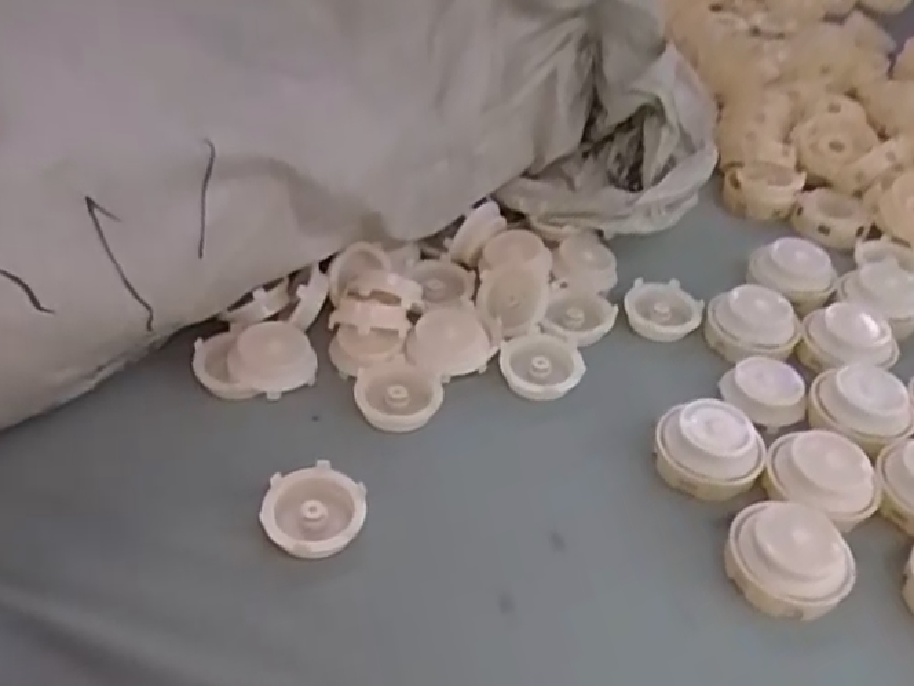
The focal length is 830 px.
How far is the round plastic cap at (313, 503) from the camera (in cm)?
44.9
